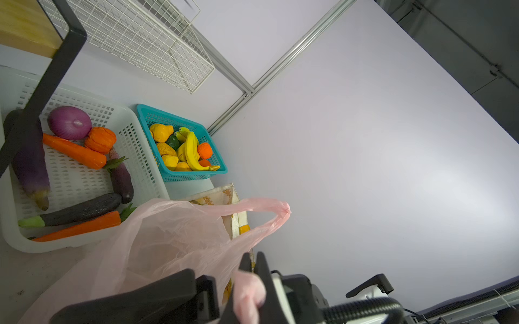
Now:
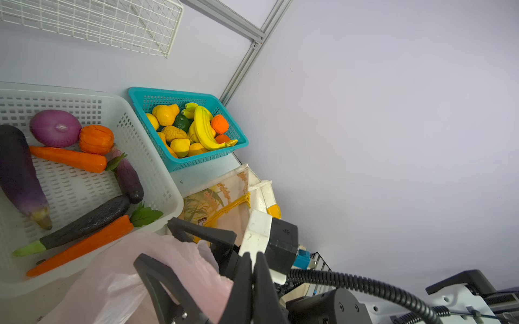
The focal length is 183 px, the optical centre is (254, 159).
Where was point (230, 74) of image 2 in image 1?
[221, 112]
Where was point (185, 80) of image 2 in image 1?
[184, 108]
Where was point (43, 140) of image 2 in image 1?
[57, 130]
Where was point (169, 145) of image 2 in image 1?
[162, 158]
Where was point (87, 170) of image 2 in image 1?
[86, 164]
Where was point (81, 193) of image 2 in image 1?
[76, 184]
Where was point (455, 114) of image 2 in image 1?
[377, 175]
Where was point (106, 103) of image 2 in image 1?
[117, 112]
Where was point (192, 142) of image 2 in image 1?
[179, 160]
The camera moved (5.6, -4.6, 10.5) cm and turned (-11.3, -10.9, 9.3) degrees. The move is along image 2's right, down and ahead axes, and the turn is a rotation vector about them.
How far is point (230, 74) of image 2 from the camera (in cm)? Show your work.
In image 1: (221, 112)
Lens distortion: small
With the camera's turn undone = (221, 112) rotated by (11.3, 10.9, -9.3) degrees = (245, 76)
Disparity in x = 245 - 230 = 15 px
Pixels from centre = 245 - 254 = -9 px
Depth = (focal length * move right - pixels from centre * move ahead) / disparity = (183 * 5.6 - (-9) * 10.5) / 15 = (1024.8 - (-94.5)) / 15 = 1119.3 / 15 = 74.6 cm
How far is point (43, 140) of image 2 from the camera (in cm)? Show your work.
In image 1: (57, 130)
Lens distortion: small
With the camera's turn undone = (57, 130) rotated by (11.3, 10.9, -9.3) degrees = (111, 126)
Disparity in x = 111 - 43 = 68 px
Pixels from centre = 111 - 254 = -143 px
Depth = (focal length * move right - pixels from centre * move ahead) / disparity = (183 * 5.6 - (-143) * 10.5) / 68 = (1024.8 - (-1501.5)) / 68 = 2526.3 / 68 = 37.2 cm
